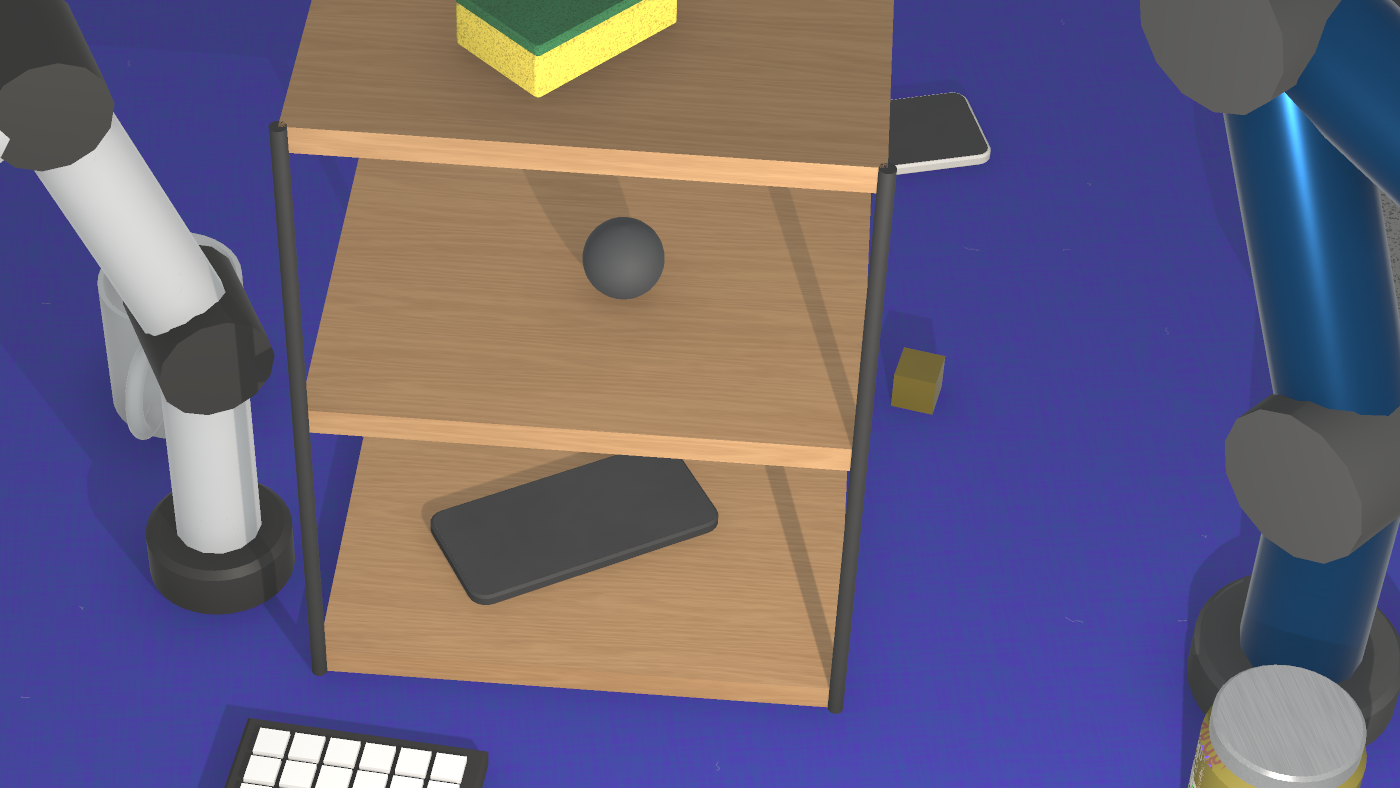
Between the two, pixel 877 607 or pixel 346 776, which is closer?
pixel 346 776

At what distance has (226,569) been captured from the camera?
168.2 centimetres

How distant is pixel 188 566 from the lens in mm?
1683

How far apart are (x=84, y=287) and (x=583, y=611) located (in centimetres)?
41.8

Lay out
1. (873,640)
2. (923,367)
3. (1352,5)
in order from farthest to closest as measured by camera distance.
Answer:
(923,367)
(873,640)
(1352,5)

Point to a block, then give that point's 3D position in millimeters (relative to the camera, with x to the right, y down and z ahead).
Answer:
[918,380], at (129, -8, 1825)

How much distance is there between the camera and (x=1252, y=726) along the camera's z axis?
1.543 metres

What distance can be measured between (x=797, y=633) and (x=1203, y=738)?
243 millimetres

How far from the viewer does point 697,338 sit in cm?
159.2

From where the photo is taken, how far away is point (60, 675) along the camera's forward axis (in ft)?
5.476

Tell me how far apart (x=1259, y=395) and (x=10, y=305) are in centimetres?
76.2

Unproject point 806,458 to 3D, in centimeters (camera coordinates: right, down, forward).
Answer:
(5.3, 3.2, 154.3)

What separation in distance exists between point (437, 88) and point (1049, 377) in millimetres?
557

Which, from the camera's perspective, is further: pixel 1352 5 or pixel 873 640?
pixel 873 640

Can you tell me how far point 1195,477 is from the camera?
1810 millimetres

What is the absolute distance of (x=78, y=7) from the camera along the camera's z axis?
6.908ft

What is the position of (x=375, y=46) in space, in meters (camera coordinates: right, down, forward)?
(-0.154, -0.165, 1.465)

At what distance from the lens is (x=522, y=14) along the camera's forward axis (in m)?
1.436
